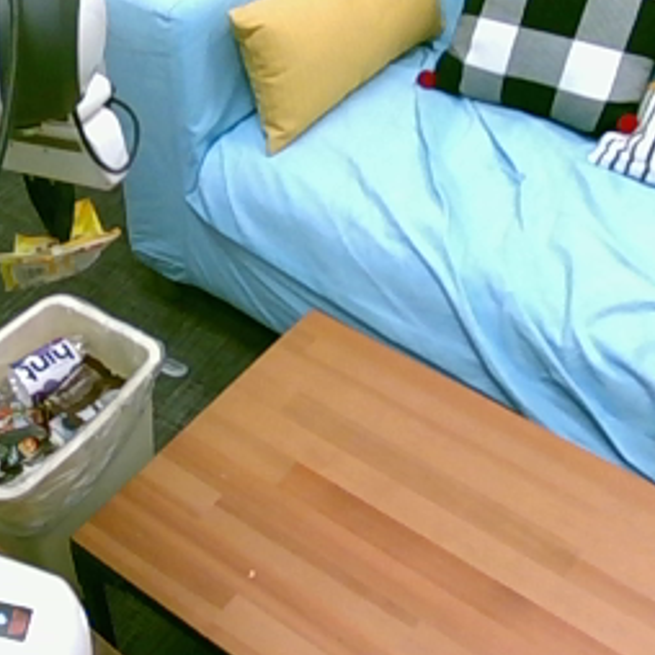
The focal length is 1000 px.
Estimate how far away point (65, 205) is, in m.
1.092
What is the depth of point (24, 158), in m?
1.059
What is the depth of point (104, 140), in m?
0.994
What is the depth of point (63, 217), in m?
1.101
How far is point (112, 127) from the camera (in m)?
1.002
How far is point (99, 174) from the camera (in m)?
1.013
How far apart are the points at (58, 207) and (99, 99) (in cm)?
15.4
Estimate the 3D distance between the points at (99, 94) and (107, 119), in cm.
2.7
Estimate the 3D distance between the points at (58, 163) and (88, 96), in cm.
8.8
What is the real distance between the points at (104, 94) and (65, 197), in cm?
13.9
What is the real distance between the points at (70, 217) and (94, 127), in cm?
14.9
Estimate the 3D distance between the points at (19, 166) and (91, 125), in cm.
12.3
